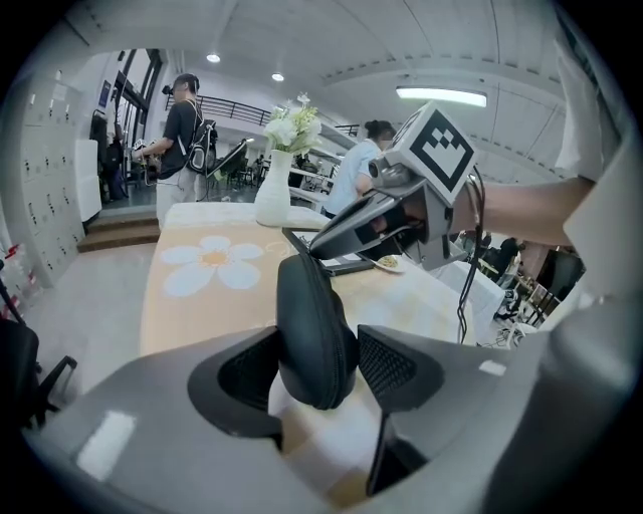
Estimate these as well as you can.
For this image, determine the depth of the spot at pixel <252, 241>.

Estimated at 12.3 in.

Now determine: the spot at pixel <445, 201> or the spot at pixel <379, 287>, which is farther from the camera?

The spot at pixel <379, 287> is deeper.

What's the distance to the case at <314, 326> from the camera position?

3.8 in, roughly.

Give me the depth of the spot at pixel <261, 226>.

I'd say 15.7 in.

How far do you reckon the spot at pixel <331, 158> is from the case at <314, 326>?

121.4 in

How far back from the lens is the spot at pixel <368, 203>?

About 5.8 in from the camera.

